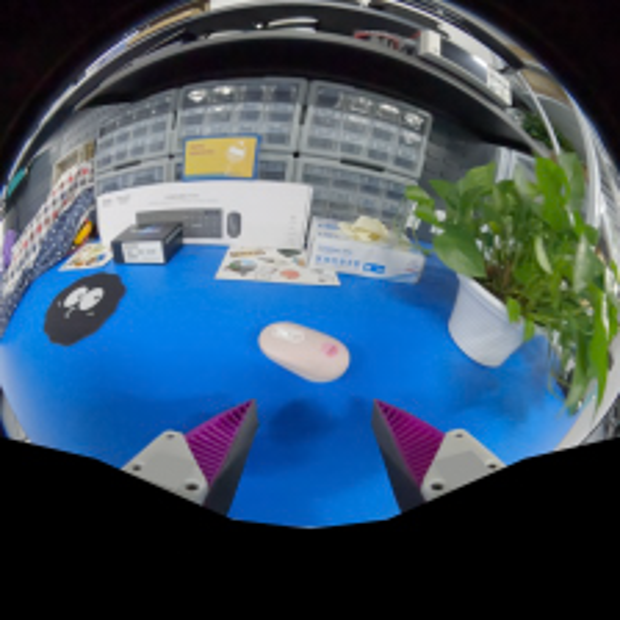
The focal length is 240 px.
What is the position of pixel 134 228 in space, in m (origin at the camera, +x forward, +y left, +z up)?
(0.401, 0.386, 0.177)

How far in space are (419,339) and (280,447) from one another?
246mm

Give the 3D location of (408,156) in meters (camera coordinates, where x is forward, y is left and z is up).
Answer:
(0.437, -0.222, 0.348)

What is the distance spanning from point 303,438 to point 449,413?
170 millimetres

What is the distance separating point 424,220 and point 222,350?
29.8cm

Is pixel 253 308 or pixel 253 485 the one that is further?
pixel 253 308

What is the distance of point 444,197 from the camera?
12.22 inches

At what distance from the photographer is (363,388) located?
0.248 meters

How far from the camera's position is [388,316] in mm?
363

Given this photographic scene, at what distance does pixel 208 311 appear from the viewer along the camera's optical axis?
313 millimetres

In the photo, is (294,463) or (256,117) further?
(256,117)

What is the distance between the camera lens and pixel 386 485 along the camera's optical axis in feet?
0.524

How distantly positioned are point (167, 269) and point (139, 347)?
0.633ft

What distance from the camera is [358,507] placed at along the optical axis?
5.61 inches

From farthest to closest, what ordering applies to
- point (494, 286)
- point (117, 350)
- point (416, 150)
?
point (416, 150) → point (494, 286) → point (117, 350)

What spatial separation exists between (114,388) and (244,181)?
15.97 inches

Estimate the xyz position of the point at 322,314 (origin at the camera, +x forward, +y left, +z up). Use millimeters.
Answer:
(345, -17, -7)

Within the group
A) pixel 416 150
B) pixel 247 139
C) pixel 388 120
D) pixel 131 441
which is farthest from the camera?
pixel 416 150

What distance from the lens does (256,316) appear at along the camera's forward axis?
1.047ft

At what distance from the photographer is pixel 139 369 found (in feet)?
0.704

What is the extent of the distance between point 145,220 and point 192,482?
1.808ft

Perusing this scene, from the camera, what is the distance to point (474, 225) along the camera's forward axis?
0.256 m

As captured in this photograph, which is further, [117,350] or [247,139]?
[247,139]
